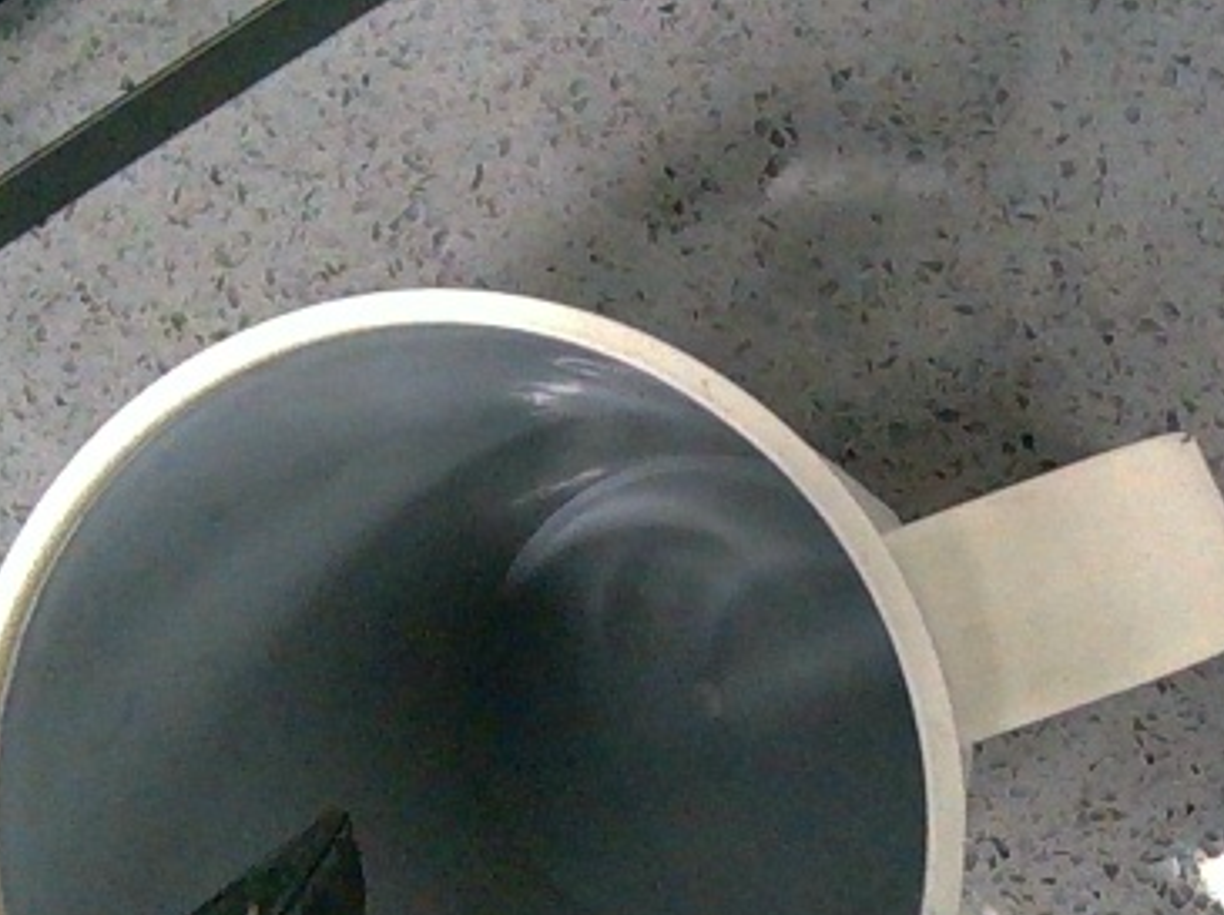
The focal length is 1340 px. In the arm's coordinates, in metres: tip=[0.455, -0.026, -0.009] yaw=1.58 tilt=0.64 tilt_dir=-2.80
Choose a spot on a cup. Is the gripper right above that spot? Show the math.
Cup: at (715, 899)
Going straight down, the gripper lands at: (884, 844)
Offset right in the image ≈ -0.038 m
Offset up in the image ≈ -0.023 m
Image right, in the arm's axes = (cos(yaw), sin(yaw)) = (cos(1.58), sin(1.58)) = (-0.009, 1.000)
Image up, in the arm's axes = (-sin(yaw), cos(yaw)) = (-1.000, -0.009)
Move = offset right × image right + offset up × image up = -0.038 × (-0.009, 1.000) + (-0.023) × (-1.000, -0.009) = (0.023, -0.038) m
Target = tip + move = (0.455, -0.026) + (0.023, -0.038) = (0.478, -0.064) m
Length of the move = √(0.023² + (-0.038)²) = 0.044 m
Lined up (within 0.02 m)? 0.044 ≥ 0.02, so no
